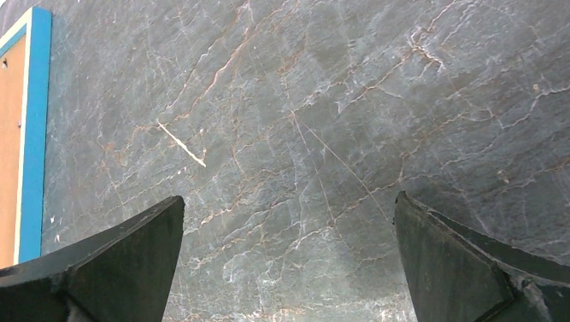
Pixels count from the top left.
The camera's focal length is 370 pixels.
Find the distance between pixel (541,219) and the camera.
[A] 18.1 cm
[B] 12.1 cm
B
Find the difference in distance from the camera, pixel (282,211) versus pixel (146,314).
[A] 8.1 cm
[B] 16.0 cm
A
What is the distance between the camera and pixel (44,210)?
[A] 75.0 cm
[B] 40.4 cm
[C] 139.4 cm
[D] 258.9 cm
B
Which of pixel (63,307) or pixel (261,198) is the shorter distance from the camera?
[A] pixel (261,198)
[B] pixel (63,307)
B
